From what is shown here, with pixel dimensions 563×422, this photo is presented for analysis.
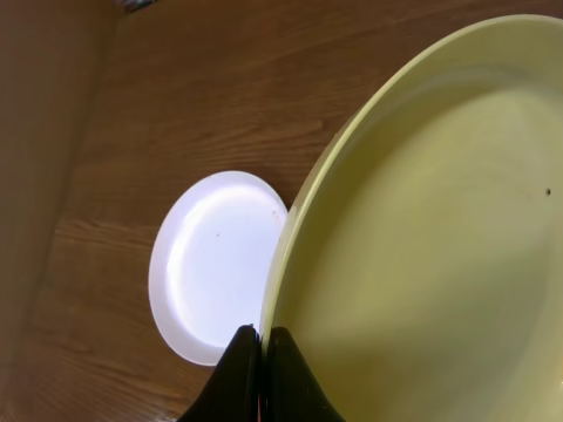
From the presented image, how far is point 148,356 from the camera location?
40.7cm

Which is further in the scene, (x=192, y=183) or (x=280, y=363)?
(x=192, y=183)

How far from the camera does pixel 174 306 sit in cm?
39.6

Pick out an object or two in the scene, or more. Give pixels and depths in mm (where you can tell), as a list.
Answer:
- yellow-green plate (449, 235)
- white plate (215, 264): 386 mm

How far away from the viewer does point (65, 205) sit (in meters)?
0.607

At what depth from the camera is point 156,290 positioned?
401mm

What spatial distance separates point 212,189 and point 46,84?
403mm

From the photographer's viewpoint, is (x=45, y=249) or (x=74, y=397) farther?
(x=45, y=249)

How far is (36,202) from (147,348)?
34.2 centimetres

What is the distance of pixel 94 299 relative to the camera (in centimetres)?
49.1

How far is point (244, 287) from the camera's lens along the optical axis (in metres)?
0.358

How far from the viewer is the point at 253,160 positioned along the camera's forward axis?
0.399 m

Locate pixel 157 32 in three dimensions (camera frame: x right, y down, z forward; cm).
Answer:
(-19.6, -28.3, 59.1)

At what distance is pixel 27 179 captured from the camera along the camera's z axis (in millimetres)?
575

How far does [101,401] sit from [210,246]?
23.3 cm

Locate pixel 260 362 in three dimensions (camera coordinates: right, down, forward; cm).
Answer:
(-0.4, 3.2, 8.1)

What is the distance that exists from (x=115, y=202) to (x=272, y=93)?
0.905 feet

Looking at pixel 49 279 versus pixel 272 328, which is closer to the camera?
pixel 272 328
